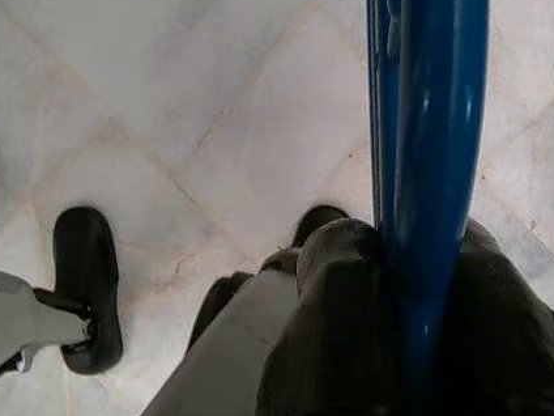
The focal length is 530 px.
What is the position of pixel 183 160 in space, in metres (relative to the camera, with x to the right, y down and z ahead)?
(-0.112, -0.058, 0.643)

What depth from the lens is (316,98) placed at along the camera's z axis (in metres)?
0.62

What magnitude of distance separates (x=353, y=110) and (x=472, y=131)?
0.57 m

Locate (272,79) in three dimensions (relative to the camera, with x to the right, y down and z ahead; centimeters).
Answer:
(-0.5, -15.3, 62.1)

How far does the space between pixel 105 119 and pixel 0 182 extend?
6.02 inches

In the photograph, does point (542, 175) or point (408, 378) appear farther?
point (542, 175)

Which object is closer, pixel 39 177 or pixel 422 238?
pixel 422 238

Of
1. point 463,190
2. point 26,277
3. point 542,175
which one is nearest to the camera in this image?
point 463,190

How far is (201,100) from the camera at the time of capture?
633 mm

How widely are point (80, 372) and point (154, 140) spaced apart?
0.29 meters

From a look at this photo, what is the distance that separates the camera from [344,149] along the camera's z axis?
2.036 ft

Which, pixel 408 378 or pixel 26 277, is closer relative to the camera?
pixel 408 378

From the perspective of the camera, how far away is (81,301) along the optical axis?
2.056 ft

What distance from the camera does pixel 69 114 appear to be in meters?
0.65

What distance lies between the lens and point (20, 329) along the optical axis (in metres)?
0.49

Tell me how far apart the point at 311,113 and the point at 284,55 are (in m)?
0.07

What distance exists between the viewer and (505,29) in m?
0.59

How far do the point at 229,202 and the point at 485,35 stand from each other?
58.8 centimetres

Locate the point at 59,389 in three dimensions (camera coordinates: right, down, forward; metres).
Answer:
(-0.270, 0.225, 0.690)

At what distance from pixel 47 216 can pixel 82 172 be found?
0.07 metres

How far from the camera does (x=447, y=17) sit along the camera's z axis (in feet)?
0.20

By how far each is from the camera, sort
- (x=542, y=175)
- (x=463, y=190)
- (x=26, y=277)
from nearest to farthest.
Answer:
1. (x=463, y=190)
2. (x=542, y=175)
3. (x=26, y=277)

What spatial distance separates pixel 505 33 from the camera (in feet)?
1.93
